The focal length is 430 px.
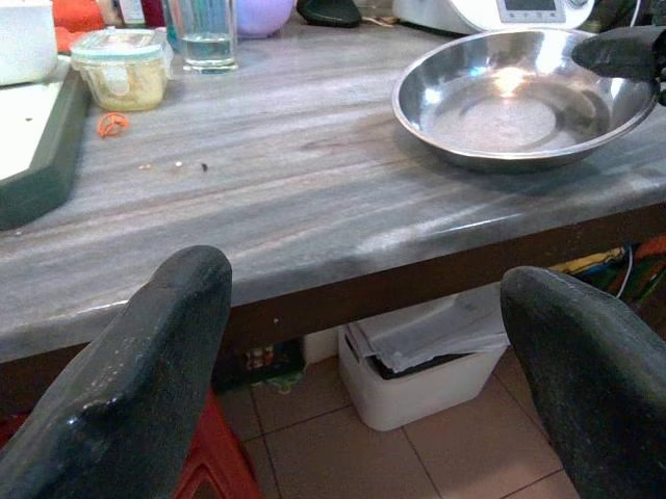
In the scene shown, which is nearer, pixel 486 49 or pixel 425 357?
pixel 486 49

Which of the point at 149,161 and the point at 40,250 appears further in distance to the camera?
the point at 149,161

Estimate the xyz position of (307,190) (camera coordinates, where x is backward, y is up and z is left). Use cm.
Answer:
(-24.3, 3.2, 1.7)

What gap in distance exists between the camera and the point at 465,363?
0.804 meters

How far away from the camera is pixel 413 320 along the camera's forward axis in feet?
2.556

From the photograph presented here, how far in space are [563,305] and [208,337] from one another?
6.9 centimetres

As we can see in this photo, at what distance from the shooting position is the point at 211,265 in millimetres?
90

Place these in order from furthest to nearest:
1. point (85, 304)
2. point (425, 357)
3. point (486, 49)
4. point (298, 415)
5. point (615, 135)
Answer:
1. point (298, 415)
2. point (425, 357)
3. point (486, 49)
4. point (615, 135)
5. point (85, 304)

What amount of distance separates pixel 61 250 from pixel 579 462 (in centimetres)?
21.3

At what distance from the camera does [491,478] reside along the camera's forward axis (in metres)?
0.823

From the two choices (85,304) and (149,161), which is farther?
(149,161)

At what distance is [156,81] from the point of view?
34.2 centimetres

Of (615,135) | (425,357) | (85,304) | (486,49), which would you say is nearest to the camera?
(85,304)

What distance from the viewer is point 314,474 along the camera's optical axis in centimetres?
81.9

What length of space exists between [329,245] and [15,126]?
21.2cm

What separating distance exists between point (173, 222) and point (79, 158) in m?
0.110

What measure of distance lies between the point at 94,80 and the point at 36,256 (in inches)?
7.63

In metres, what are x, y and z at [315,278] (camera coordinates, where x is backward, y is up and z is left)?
(-0.199, -0.015, 0.010)

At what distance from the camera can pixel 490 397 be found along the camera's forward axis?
965mm

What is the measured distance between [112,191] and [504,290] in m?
0.220

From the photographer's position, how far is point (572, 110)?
0.292 meters

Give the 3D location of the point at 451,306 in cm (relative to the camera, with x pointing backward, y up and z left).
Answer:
(-81.6, -11.6, -21.8)

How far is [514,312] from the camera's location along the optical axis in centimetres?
9.5
